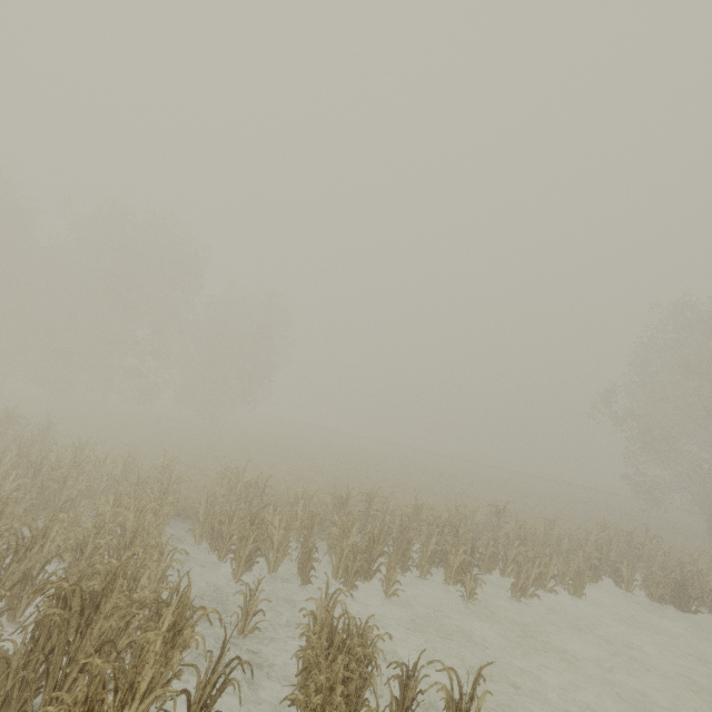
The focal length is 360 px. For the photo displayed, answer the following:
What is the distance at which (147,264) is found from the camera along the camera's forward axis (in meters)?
29.8

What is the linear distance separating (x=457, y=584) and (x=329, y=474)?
12.5m

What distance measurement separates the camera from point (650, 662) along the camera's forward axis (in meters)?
9.77

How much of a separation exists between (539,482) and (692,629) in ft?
93.2

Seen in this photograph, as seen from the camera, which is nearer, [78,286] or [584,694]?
[584,694]

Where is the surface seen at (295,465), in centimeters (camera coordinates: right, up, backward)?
(-390, -705, -2291)

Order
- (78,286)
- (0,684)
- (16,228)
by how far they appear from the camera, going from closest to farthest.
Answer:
(0,684)
(16,228)
(78,286)

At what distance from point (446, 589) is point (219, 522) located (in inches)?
281

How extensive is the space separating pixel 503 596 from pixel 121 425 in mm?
25263

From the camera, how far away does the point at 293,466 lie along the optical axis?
75.2 feet

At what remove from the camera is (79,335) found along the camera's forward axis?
103ft

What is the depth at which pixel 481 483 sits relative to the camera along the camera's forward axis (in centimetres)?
3039

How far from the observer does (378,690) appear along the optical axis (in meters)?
6.75

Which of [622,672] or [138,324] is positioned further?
[138,324]

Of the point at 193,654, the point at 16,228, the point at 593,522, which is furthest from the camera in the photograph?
the point at 16,228

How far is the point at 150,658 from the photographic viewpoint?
421 centimetres

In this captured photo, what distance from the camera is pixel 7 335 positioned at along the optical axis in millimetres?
27375

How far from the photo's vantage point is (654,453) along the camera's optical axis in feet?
88.7

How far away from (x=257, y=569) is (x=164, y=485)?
3.62 metres

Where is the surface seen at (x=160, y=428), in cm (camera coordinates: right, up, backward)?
(-1423, -531, -2595)

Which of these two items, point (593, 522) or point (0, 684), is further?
point (593, 522)
